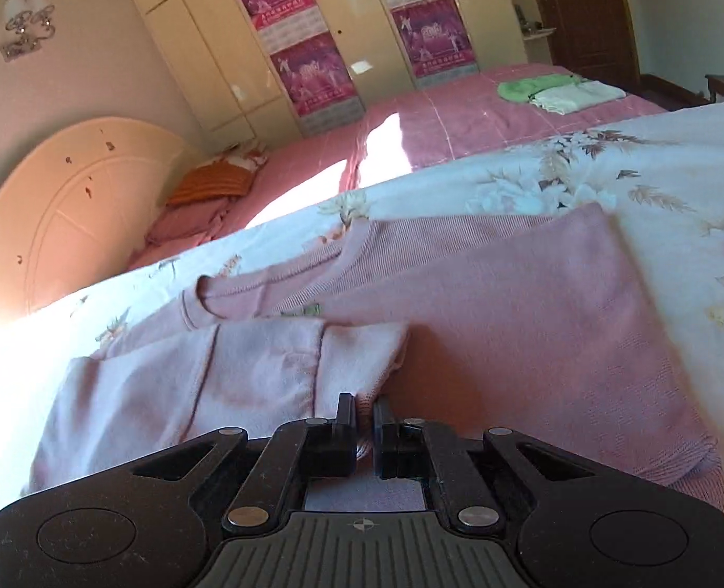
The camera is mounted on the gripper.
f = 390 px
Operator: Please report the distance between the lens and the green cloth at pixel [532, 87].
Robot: 1.14 meters.
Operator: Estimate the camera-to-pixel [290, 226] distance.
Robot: 0.39 meters.
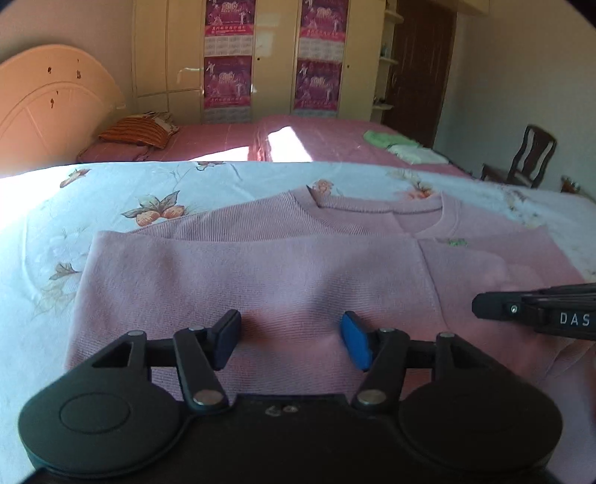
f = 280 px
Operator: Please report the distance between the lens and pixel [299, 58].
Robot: 1.81 meters.
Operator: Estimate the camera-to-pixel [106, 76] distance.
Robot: 1.14 meters.
